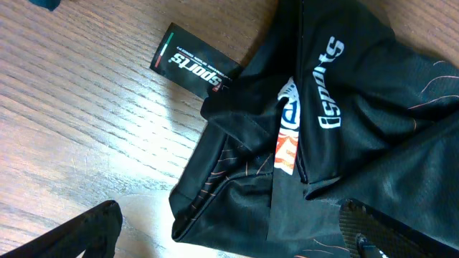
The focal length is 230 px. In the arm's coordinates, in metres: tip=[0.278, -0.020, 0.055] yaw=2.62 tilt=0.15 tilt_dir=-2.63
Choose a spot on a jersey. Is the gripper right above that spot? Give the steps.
Jersey: at (337, 122)
Going straight down, the gripper lands at: (222, 149)
Offset right in the picture ≈ 0.071 m
Offset up in the picture ≈ 0.021 m
Picture right, in the arm's axes = (cos(yaw), sin(yaw)) = (cos(2.62), sin(2.62)) = (-0.867, 0.498)
Picture up, in the arm's axes = (-sin(yaw), cos(yaw)) = (-0.498, -0.867)
Move = offset right × picture right + offset up × picture up = 0.071 × (-0.867, 0.498) + 0.021 × (-0.498, -0.867) = (-0.072, 0.017) m
New position = tip + move = (0.278, -0.020) + (-0.072, 0.017) = (0.206, -0.003) m
Distance to move = √((-0.072)² + 0.017²) = 0.074 m
Lined up (within 0.02 m)? 0.074 ≥ 0.02, so no
